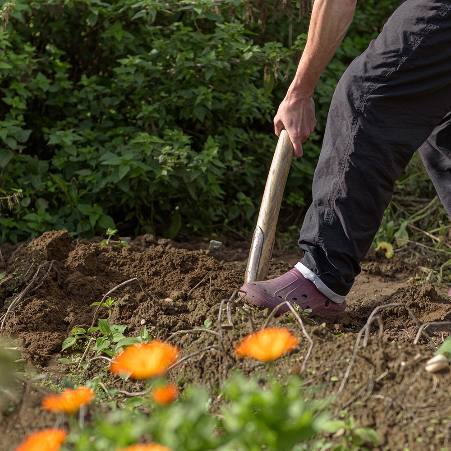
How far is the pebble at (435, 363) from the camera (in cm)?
259.1
